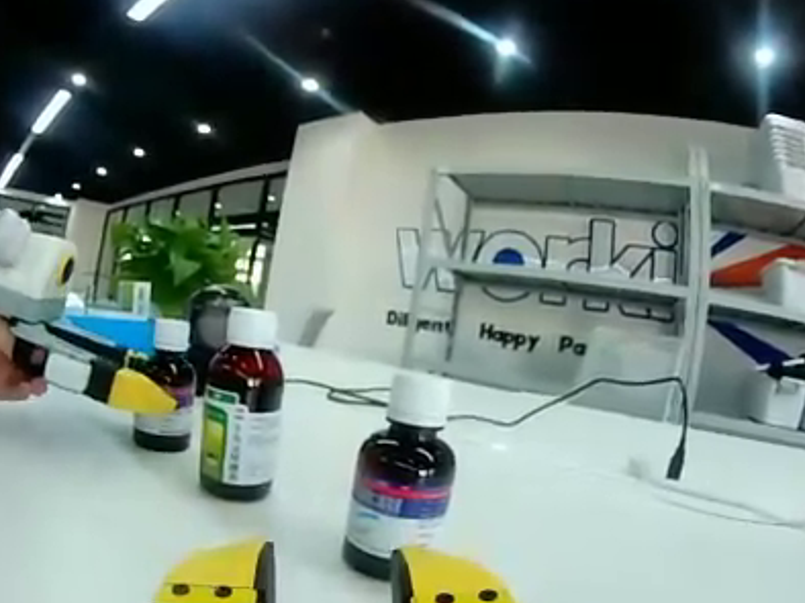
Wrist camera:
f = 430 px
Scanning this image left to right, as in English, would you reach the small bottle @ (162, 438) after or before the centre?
before
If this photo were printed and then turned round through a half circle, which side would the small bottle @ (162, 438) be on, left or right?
right
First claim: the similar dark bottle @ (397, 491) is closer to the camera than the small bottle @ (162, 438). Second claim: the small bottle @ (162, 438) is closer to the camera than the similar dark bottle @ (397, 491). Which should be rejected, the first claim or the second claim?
the second claim
